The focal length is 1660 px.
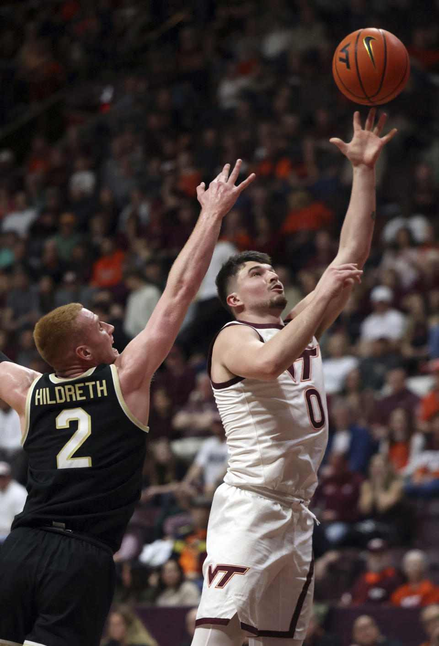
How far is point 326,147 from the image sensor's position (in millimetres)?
25719

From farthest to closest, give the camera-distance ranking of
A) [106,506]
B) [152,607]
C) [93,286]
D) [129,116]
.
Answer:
1. [129,116]
2. [93,286]
3. [152,607]
4. [106,506]

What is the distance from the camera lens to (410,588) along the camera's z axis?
1573 cm

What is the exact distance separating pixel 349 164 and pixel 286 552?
1823cm

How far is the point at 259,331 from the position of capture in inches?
334

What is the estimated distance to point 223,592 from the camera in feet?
25.3

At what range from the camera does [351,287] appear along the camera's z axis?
26.4 feet

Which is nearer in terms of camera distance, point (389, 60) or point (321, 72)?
point (389, 60)

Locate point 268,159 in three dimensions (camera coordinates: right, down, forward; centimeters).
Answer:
(77, -260, 2641)

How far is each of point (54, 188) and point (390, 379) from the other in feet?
44.1

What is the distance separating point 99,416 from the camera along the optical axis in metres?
7.13

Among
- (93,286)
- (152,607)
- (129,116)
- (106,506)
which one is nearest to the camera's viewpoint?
(106,506)

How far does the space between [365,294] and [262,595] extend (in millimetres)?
14761

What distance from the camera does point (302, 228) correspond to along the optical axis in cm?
2450

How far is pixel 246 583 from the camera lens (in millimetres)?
7727

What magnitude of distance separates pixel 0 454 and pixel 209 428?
3.49 meters

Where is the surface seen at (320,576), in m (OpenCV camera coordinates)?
(1.01, 2.53, 16.59)

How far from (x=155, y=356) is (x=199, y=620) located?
1379 millimetres

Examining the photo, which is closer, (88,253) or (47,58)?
(88,253)

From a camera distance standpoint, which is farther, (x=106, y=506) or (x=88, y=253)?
(x=88, y=253)

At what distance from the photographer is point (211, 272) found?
24.7 m

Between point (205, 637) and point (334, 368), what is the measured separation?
44.2 feet

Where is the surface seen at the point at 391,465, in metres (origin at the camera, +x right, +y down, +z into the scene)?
(1.85, 1.53, 17.81)
